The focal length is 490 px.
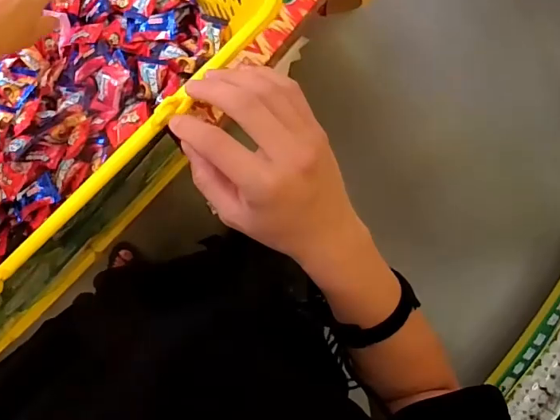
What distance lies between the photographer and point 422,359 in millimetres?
411

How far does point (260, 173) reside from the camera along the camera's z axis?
287mm

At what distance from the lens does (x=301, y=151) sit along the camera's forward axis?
29.6 centimetres

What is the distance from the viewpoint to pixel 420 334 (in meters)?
0.41

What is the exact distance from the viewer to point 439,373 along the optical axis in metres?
0.42

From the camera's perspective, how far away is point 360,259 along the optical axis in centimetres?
35.4

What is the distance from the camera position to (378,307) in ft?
1.23

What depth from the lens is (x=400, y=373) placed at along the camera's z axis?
404 mm
